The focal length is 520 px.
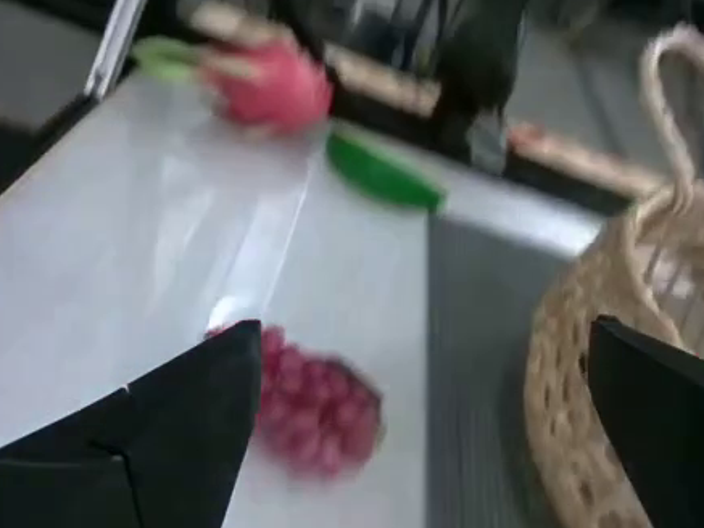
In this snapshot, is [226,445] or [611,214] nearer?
[226,445]

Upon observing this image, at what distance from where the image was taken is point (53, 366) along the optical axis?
33.9 centimetres

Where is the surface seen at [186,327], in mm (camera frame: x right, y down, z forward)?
(-119, 46, 385)

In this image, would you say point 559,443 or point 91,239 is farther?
point 91,239

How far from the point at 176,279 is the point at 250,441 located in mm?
143

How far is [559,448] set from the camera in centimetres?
31.2

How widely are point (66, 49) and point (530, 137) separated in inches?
23.68

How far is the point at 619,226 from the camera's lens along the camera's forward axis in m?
0.31

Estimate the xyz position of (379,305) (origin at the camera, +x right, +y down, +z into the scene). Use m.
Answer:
(0.024, 0.035, 0.454)

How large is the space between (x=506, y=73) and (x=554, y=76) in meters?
2.95

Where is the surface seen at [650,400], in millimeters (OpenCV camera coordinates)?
(48, 22, 81)

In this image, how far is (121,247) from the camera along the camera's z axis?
1.372ft

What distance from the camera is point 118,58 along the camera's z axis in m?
0.55

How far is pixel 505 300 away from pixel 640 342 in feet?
1.42

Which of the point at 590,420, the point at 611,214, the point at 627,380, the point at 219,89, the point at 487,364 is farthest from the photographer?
the point at 611,214

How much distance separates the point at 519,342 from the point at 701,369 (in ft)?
1.35

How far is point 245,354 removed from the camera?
0.309 ft

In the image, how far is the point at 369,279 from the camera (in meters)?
0.47

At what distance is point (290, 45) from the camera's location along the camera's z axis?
1.766 feet

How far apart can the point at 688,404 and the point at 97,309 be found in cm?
37.8

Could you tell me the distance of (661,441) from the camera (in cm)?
7.8

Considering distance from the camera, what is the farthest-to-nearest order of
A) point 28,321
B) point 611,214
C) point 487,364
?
point 611,214 > point 487,364 > point 28,321

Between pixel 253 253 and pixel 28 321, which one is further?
pixel 253 253
